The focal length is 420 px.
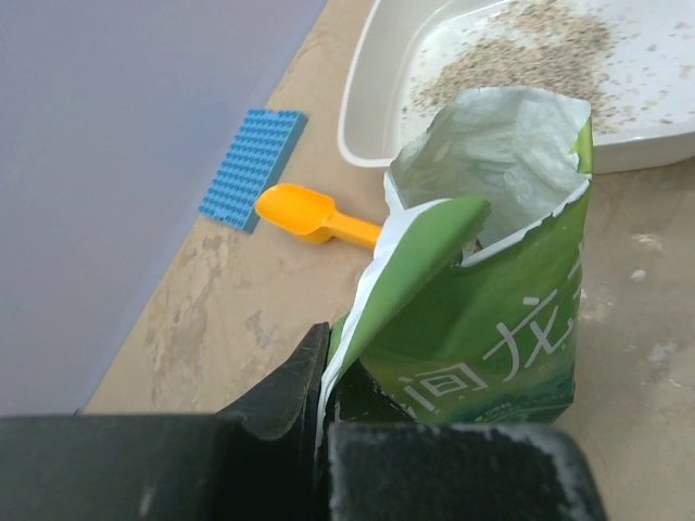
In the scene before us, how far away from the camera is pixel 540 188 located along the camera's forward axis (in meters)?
0.176

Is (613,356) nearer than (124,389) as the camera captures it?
Yes

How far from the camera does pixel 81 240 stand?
2.056 feet

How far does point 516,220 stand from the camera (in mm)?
186

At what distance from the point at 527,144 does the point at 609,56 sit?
1.021 ft

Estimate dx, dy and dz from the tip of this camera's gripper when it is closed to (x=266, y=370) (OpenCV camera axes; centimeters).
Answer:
(-9.6, 10.2, 35.2)

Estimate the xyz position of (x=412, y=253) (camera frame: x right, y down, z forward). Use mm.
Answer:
(15, -3, 110)

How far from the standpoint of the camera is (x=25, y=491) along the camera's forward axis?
30 mm

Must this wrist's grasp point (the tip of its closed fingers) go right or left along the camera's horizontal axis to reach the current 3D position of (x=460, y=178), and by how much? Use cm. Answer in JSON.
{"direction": "right", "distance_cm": 5.4}

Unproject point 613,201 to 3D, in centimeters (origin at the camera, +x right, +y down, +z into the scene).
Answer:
(21.6, -5.2, 35.0)

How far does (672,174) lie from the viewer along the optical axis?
33.2 cm

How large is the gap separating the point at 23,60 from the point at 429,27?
1.628ft

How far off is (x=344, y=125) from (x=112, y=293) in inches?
19.43

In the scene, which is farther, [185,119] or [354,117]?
[185,119]

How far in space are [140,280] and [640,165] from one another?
0.702m

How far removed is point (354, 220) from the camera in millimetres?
452

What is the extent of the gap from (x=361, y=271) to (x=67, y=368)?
0.550 m

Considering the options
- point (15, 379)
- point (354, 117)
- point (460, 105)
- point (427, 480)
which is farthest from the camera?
point (15, 379)

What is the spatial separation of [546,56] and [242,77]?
47.0 centimetres

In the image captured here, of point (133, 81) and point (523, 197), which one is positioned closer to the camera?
point (523, 197)

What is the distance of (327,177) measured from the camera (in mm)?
556

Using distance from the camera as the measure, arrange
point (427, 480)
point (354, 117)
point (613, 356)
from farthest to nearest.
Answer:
point (354, 117) → point (613, 356) → point (427, 480)

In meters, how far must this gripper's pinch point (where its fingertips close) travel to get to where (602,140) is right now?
0.251

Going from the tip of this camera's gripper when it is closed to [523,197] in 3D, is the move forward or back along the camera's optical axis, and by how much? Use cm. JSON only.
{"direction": "forward", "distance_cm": 3.4}

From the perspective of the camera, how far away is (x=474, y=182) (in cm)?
18.4

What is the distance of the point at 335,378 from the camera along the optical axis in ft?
0.304

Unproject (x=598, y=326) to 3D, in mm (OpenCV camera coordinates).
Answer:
(189, 48, 325)
